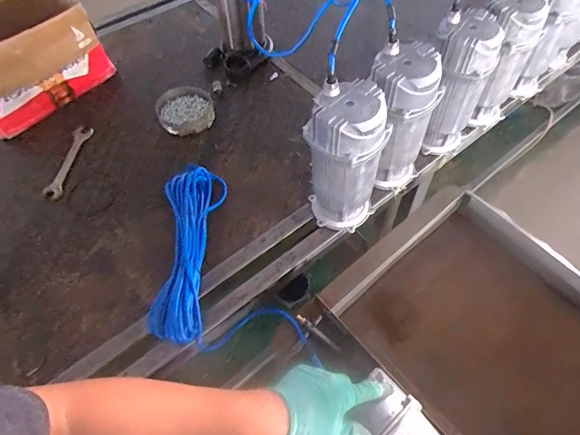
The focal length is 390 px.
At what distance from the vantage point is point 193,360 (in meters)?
0.769

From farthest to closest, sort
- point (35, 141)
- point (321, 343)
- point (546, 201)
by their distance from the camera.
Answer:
1. point (546, 201)
2. point (35, 141)
3. point (321, 343)

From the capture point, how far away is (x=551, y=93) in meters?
2.142

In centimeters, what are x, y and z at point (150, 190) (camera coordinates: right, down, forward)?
(-33.7, -6.8, 96.8)

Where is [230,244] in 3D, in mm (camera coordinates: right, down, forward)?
(-124, 56, 836)

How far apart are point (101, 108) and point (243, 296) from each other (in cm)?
68.8

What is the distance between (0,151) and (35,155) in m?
0.095

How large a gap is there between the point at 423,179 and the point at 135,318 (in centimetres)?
71.4

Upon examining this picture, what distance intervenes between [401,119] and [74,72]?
2.878 ft

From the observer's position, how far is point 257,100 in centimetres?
108.3

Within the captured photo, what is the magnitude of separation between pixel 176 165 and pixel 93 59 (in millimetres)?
408

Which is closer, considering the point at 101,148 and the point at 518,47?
the point at 518,47

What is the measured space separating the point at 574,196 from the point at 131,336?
2111 mm

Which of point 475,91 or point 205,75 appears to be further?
point 205,75

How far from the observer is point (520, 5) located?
75.0cm

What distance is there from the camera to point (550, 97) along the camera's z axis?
2151 millimetres

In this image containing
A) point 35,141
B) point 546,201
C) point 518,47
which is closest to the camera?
point 518,47

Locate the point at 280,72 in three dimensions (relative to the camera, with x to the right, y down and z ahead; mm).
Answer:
(-26, -417, 1115)

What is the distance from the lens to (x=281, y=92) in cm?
109.0

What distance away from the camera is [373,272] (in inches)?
31.54

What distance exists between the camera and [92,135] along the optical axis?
103.1 cm

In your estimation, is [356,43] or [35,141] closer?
[35,141]

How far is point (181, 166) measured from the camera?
976 millimetres
